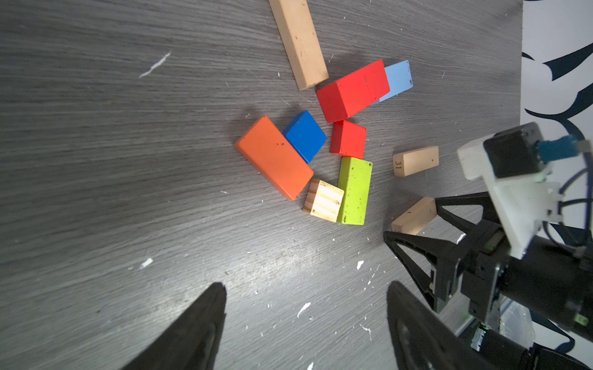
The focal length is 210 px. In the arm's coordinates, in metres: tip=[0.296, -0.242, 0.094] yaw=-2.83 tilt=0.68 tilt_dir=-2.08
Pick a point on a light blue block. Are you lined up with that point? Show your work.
Light blue block: pixel (398, 72)
Spot straight below the gripper: (248, 243)
Error right in the image ≈ 0.156 m
Error up in the image ≈ 0.152 m
Image right, in the arm's axes = (cos(yaw), sin(yaw)) = (cos(-2.83), sin(-2.83)) = (-0.952, -0.307)
Image up, in the arm's axes = (-sin(yaw), cos(yaw)) = (0.307, -0.952)
Move = error right · image right + error up · image up = 0.156 · (-0.952, -0.307) + 0.152 · (0.307, -0.952) = (-0.102, -0.193) m
Target = tip + move = (0.296, -0.242) + (-0.102, -0.193) = (0.194, -0.435) m
Length of the move = √((-0.102)² + (-0.193)²) = 0.218 m
Lined up (within 0.02 m)? 0.218 ≥ 0.02, so no
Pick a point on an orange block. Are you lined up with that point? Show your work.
Orange block: pixel (262, 145)
Spot straight below the gripper: (248, 243)
Error right in the image ≈ 0.006 m
Error up in the image ≈ 0.071 m
Image right, in the arm's axes = (cos(yaw), sin(yaw)) = (cos(-2.83), sin(-2.83)) = (-0.952, -0.307)
Image up, in the arm's axes = (-sin(yaw), cos(yaw)) = (0.307, -0.952)
Move = error right · image right + error up · image up = 0.006 · (-0.952, -0.307) + 0.071 · (0.307, -0.952) = (0.016, -0.069) m
Target = tip + move = (0.296, -0.242) + (0.016, -0.069) = (0.312, -0.311) m
Length of the move = √(0.016² + (-0.069)²) = 0.071 m
Lined up (within 0.02 m)? 0.071 ≥ 0.02, so no
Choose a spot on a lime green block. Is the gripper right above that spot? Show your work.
Lime green block: pixel (355, 168)
Spot straight below the gripper: (248, 243)
Error right in the image ≈ 0.099 m
Error up in the image ≈ 0.055 m
Image right, in the arm's axes = (cos(yaw), sin(yaw)) = (cos(-2.83), sin(-2.83)) = (-0.952, -0.307)
Image up, in the arm's axes = (-sin(yaw), cos(yaw)) = (0.307, -0.952)
Move = error right · image right + error up · image up = 0.099 · (-0.952, -0.307) + 0.055 · (0.307, -0.952) = (-0.077, -0.083) m
Target = tip + move = (0.296, -0.242) + (-0.077, -0.083) = (0.219, -0.325) m
Length of the move = √((-0.077)² + (-0.083)²) = 0.113 m
Lined up (within 0.02 m)? 0.113 ≥ 0.02, so no
